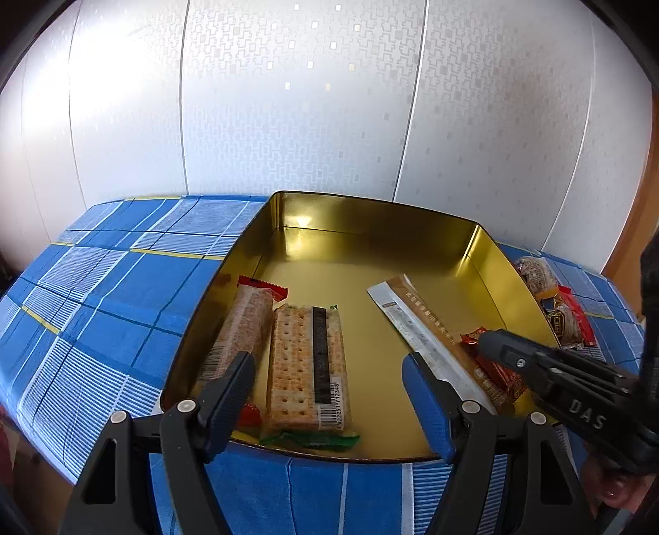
Do you think the gold tin at (300, 220) or the point at (167, 272) is closer to the camera?
the point at (167, 272)
how far apart the grain bar at (243, 325) and the cracker pack at (307, 362)
about 4.7 cm
Need depth of the grain bar at (243, 325) from the camera.
about 15.6 cm
Range to the cracker pack at (307, 362)?
about 15.4 cm
Give me the range from the camera to the point at (323, 155).
about 37.3 cm
How much distance separates the camera from the point at (130, 194)?
about 41.0 cm
